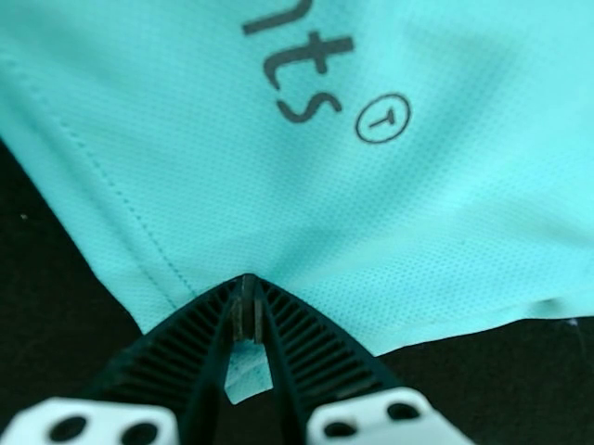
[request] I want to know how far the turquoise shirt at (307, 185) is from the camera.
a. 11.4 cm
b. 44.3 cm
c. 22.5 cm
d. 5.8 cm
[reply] a
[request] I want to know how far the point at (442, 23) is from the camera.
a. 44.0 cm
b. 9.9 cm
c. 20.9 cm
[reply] b
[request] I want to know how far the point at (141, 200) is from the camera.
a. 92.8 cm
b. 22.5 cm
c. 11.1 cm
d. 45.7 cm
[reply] c
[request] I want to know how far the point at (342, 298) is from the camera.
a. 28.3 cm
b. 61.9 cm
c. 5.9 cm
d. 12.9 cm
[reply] d
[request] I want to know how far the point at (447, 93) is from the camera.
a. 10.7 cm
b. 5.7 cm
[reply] a
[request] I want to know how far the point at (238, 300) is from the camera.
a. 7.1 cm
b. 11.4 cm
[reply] b
